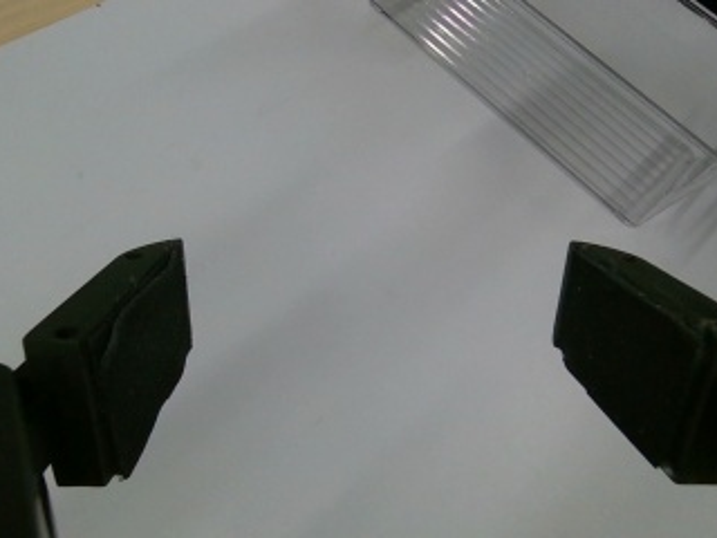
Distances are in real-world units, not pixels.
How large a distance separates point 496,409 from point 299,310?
11.7 centimetres

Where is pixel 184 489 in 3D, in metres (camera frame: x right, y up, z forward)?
(-0.079, -0.100, 0.216)

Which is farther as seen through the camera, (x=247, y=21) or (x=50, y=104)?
(x=247, y=21)

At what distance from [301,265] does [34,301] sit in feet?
0.446

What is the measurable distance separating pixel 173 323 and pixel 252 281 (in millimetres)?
172

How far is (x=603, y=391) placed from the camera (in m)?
0.089

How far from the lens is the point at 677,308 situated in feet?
0.252

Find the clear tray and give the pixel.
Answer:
(608, 101)

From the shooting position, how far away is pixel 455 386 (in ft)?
0.850

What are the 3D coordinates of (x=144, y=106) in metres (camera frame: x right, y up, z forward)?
(-0.131, 0.100, 0.291)

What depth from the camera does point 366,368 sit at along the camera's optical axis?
254mm

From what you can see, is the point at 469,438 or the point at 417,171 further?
the point at 417,171

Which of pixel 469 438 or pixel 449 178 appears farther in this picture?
pixel 449 178

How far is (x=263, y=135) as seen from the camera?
0.299 meters

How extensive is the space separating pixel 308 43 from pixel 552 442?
29.4cm

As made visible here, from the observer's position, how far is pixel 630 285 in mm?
83

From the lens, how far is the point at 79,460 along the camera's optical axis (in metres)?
0.070

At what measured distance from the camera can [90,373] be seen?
2.64 inches
